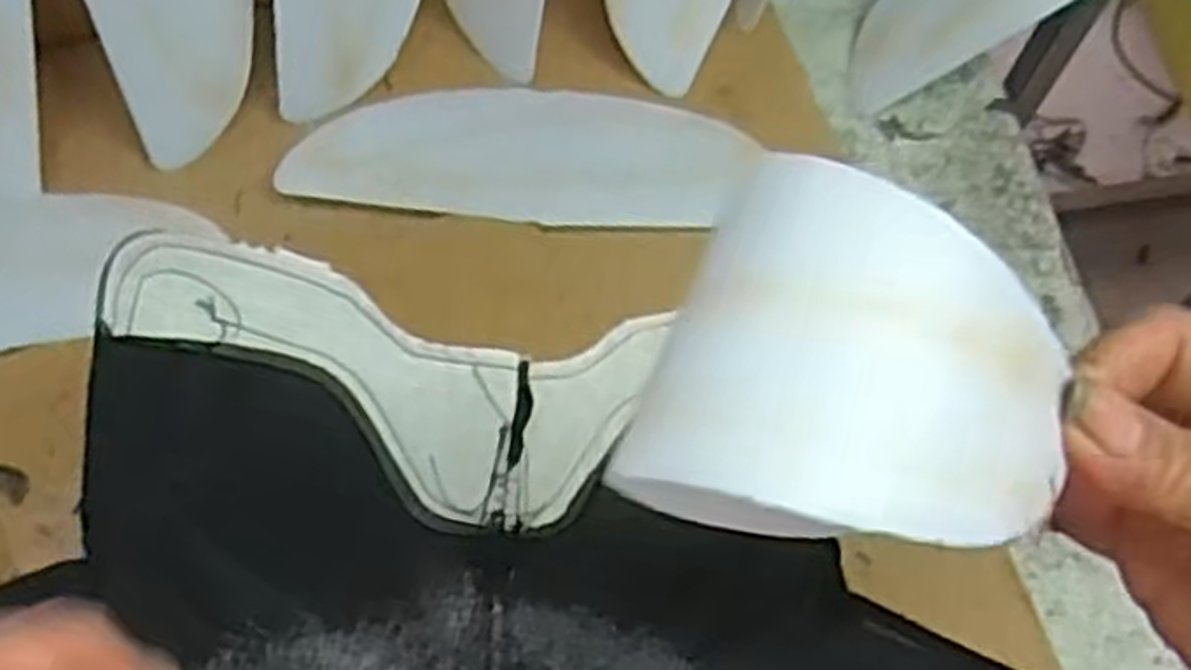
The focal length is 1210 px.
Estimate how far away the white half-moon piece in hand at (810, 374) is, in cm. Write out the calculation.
Endpoints: (609, 467), (1066, 467)
True span ~ 9.5 cm
Span in pixels = 1066 - 609 = 457 px
Depth = focal length * true span / span in pixels = 1210 * 9.5 / 457 = 25.2 cm
